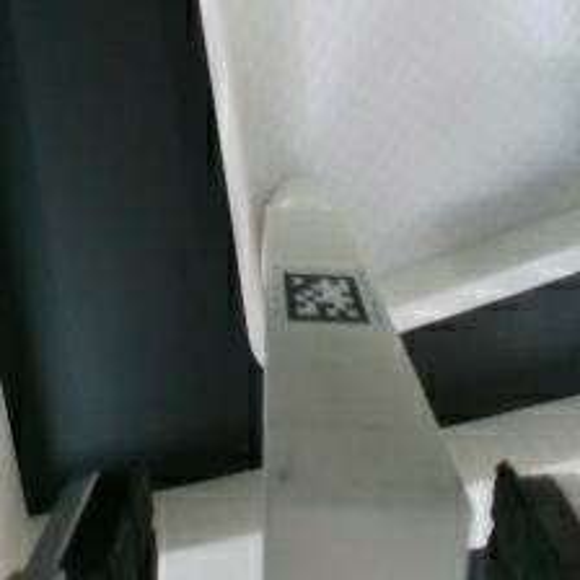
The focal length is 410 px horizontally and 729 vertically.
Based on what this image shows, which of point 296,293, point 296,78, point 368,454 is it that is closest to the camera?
point 368,454

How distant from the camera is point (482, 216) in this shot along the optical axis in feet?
0.648

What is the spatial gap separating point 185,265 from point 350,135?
86mm

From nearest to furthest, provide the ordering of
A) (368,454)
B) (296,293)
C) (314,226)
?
(368,454)
(296,293)
(314,226)

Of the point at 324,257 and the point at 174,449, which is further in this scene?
the point at 174,449

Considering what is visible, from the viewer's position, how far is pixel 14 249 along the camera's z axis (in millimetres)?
191

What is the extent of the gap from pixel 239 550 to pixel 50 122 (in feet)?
0.453

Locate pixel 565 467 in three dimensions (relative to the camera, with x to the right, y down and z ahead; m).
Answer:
(0.125, 0.047, 0.189)

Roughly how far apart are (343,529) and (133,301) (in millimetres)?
163

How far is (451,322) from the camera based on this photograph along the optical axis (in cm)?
20.7

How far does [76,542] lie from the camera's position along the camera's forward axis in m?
0.068

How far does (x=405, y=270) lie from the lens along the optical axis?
0.197 metres

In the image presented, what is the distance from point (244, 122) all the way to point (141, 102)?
0.046 metres

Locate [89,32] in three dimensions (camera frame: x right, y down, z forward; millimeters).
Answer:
(-88, -61, 177)

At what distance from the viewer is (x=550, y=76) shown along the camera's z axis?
188 mm

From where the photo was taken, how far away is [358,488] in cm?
6.1

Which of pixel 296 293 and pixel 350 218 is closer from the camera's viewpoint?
pixel 296 293

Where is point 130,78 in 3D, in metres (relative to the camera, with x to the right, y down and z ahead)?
(-0.072, -0.051, 0.181)

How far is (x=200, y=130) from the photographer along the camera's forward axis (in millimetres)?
186

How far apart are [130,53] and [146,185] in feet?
0.107

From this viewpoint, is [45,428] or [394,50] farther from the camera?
[45,428]

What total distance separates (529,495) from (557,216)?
0.154 metres

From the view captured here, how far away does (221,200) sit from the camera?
192 mm
